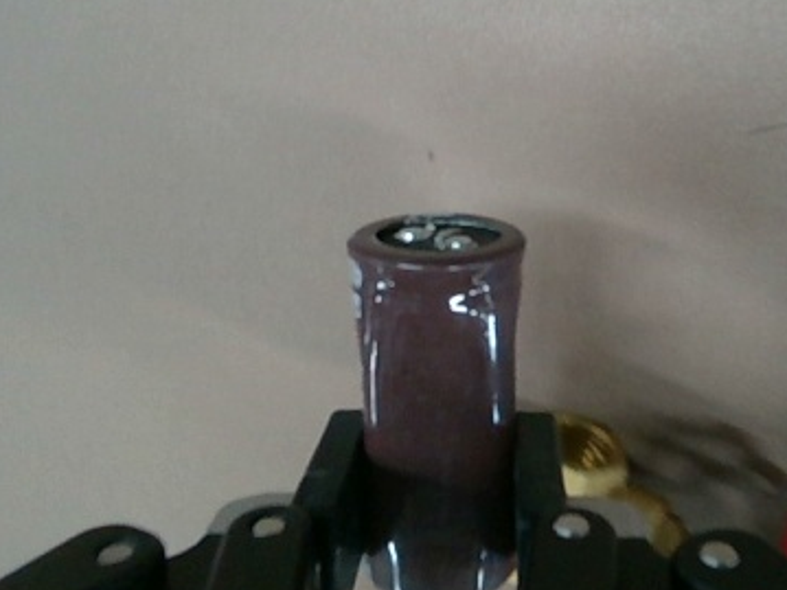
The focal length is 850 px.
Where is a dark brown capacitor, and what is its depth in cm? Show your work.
Pixel: (437, 334)
Opposite edges: (362, 410), (514, 410)
Apparent size = 514 - 362 = 152 px
True size ≈ 2.5 cm
Distance = focal length · true size / apparent size = 850 · 2.5 / 152 = 14.0 cm
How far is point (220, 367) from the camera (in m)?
0.23
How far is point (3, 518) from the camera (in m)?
0.26
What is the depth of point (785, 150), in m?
0.19
